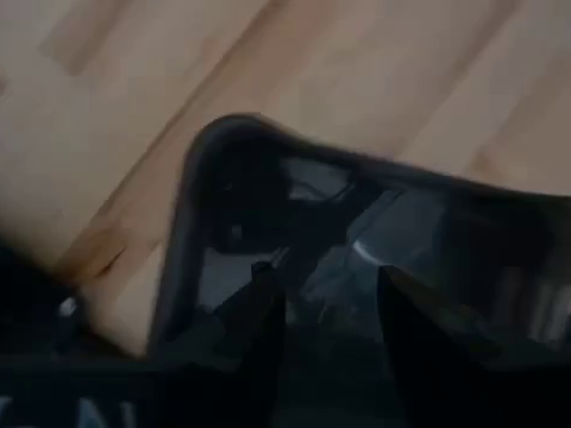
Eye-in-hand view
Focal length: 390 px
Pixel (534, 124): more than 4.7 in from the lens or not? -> yes
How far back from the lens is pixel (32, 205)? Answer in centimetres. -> 25.9
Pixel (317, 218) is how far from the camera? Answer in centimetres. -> 25.3
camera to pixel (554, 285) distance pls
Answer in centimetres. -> 27.6
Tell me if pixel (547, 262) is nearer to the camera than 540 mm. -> yes
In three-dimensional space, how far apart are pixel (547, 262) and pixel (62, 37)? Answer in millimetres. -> 372
